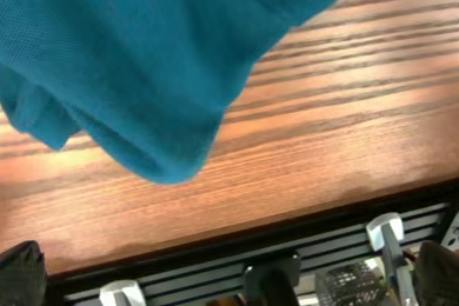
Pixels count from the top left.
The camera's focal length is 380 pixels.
Q1. For alignment with the garment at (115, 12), is a rightward move of the end effector required? (Y/N)
A1. N

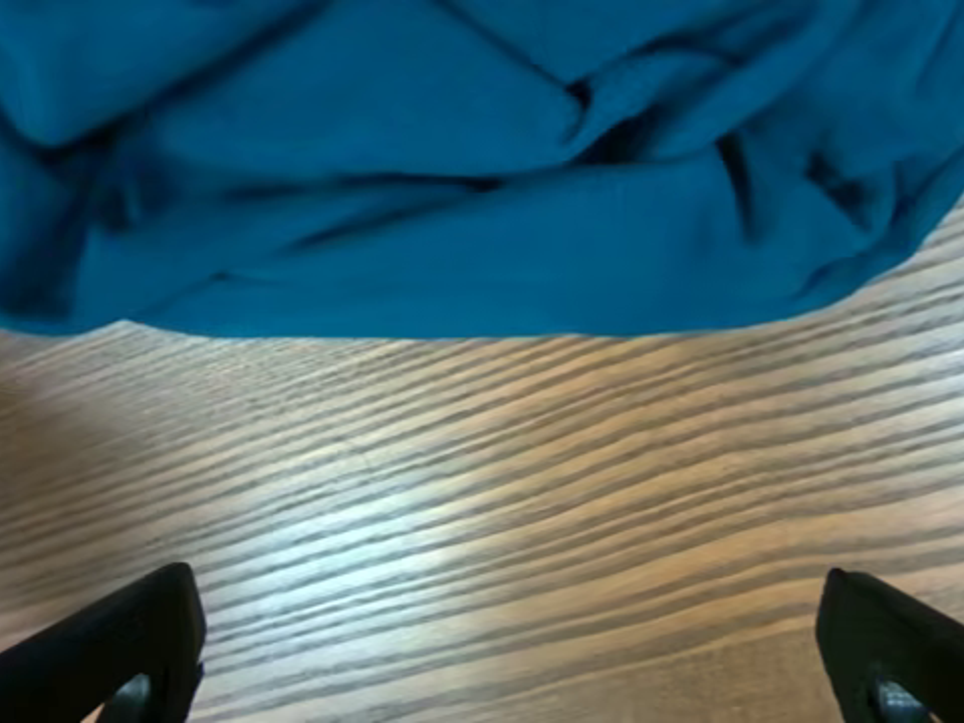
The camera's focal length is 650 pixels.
Q2. For alignment with the garment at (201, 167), is a rightward move of the end effector required? (Y/N)
A2. N

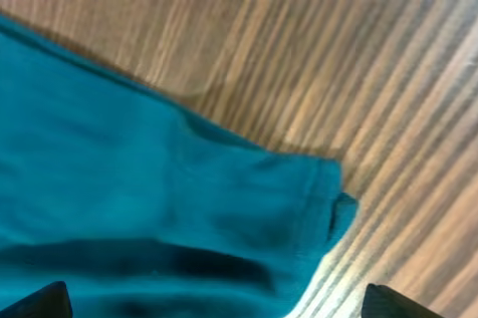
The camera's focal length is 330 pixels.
Q3. For alignment with the garment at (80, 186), is a rightward move of the end effector required? (Y/N)
A3. N

